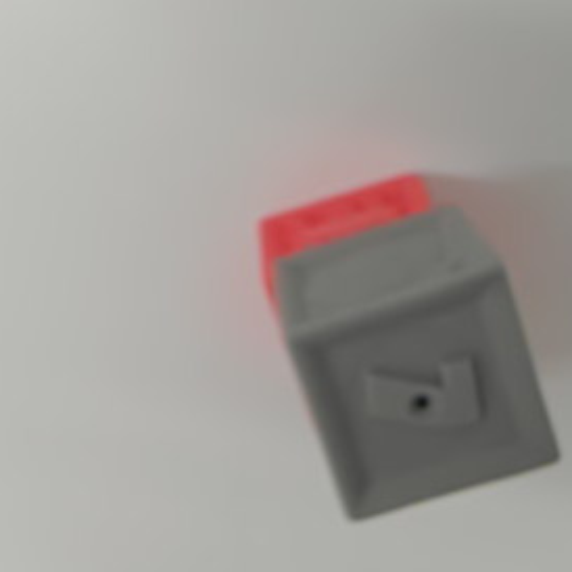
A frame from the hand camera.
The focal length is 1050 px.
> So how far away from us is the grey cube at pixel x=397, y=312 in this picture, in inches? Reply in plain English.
Relative to the camera, the grey cube at pixel x=397, y=312 sits at a depth of 9.8 in.
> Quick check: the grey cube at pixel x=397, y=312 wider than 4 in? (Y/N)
N
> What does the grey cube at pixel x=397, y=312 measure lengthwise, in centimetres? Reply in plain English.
Tip to tip, the grey cube at pixel x=397, y=312 measures about 7.3 cm.
